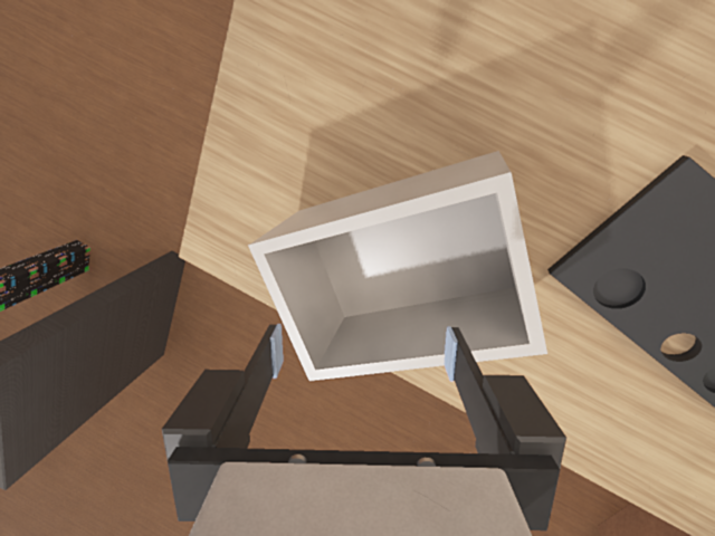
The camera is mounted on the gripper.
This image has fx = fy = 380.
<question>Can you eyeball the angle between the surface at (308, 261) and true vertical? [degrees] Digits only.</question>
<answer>0</answer>
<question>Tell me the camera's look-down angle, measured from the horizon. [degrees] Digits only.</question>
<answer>62</answer>
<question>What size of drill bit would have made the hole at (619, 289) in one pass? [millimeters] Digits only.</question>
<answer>34</answer>
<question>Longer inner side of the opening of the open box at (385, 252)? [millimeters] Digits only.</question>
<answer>152</answer>
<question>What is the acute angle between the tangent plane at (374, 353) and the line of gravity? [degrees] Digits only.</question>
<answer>0</answer>
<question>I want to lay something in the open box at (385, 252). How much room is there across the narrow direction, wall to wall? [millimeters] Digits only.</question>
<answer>98</answer>
